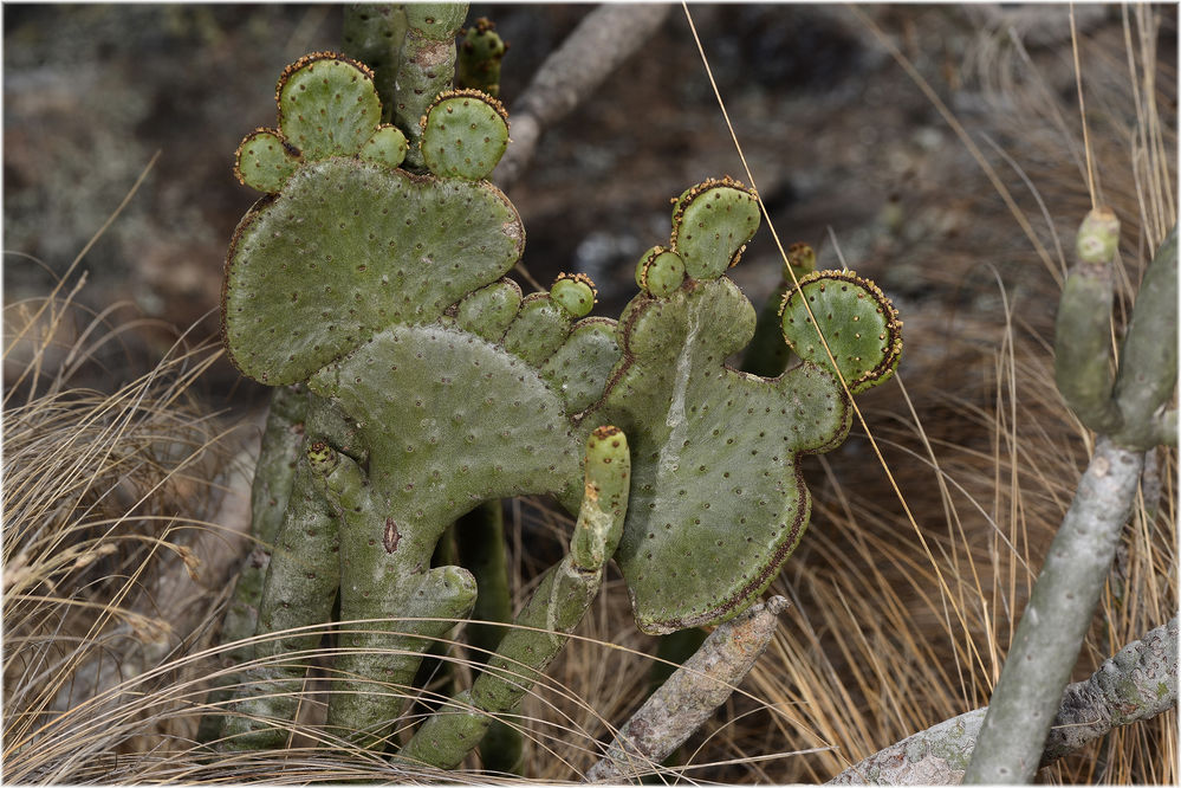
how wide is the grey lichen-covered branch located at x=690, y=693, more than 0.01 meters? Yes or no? Yes
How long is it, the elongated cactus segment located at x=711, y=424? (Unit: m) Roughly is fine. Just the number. 0.19
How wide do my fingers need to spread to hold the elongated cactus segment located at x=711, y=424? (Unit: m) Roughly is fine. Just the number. 0.11
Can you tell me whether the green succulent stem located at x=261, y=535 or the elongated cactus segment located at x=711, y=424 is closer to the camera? elongated cactus segment
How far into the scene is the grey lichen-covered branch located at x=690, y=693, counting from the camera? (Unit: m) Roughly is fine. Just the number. 0.73
